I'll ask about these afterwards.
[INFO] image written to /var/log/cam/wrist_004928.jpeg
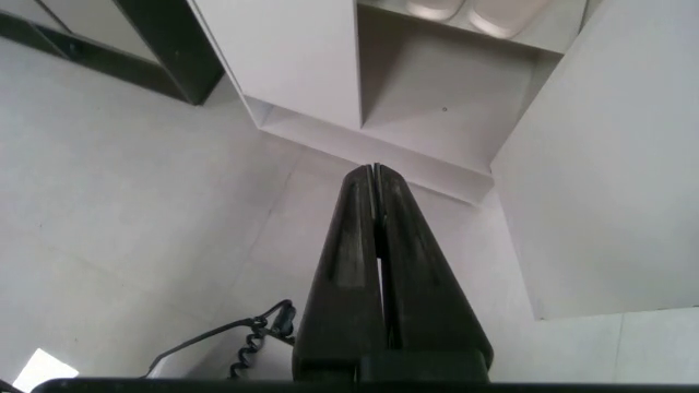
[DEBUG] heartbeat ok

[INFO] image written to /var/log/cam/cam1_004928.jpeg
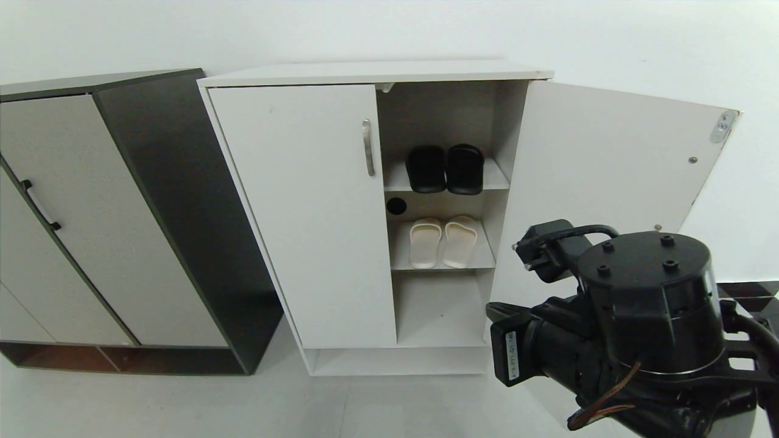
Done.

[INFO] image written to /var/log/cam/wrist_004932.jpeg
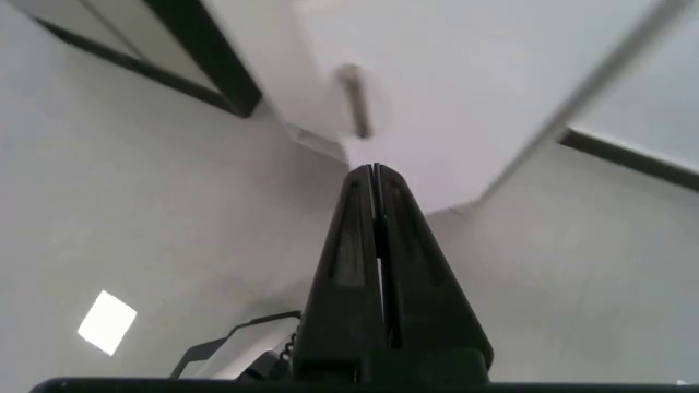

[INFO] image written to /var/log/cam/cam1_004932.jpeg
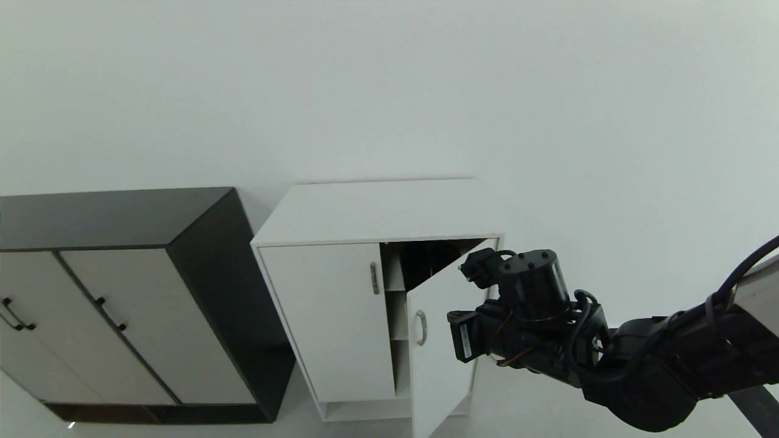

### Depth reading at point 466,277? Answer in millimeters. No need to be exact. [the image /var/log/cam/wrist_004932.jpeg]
822

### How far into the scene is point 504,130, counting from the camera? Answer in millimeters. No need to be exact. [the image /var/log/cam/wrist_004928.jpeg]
737

